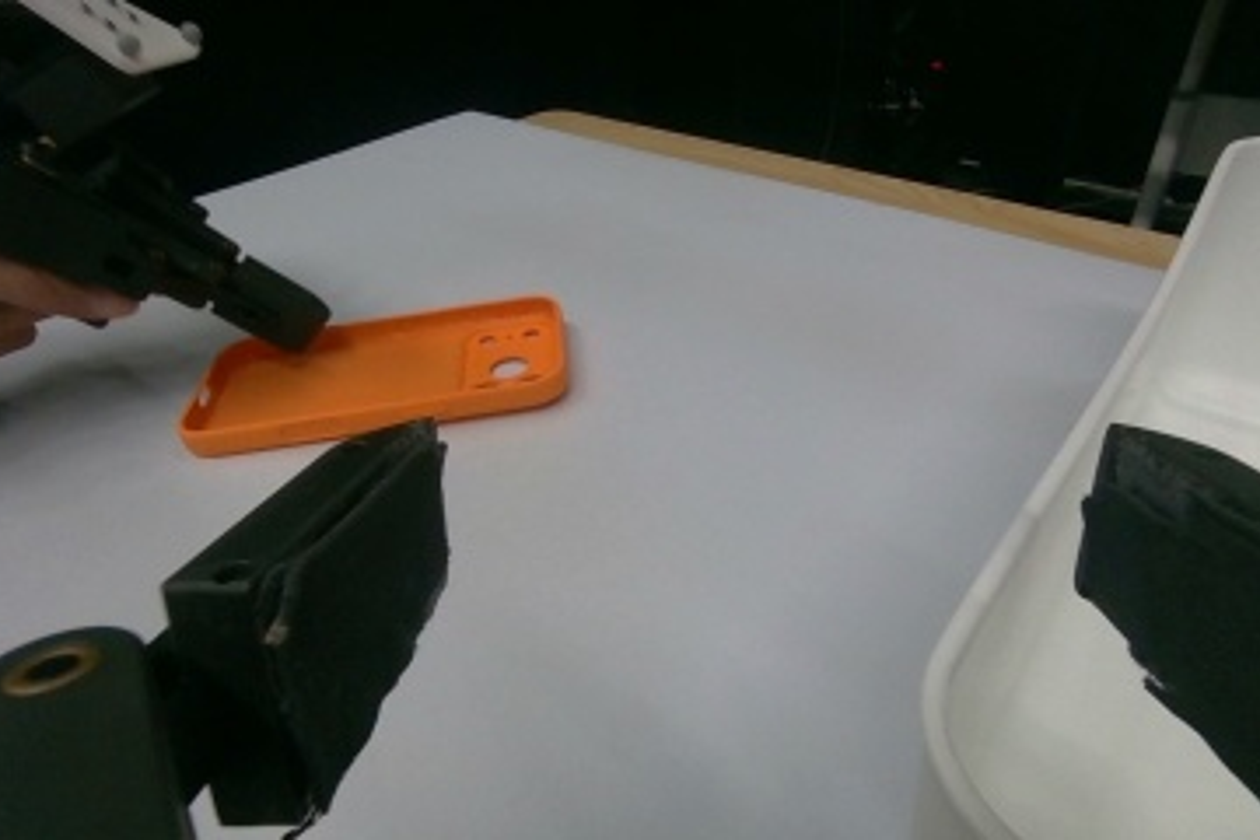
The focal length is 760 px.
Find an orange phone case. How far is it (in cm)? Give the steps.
Pixel: (470, 358)
Endpoints: (190, 404), (563, 346)
Size in pixels = sqrt((563 - 190)^2 + (404 - 346)^2) = 377 px
Physical size ≈ 15.5 cm
Distance = focal length * physical size / size in pixels = 760 * 15.5 / 377 = 31.2 cm
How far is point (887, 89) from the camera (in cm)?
173.7
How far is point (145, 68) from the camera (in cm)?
25.2
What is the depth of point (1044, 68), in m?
1.569
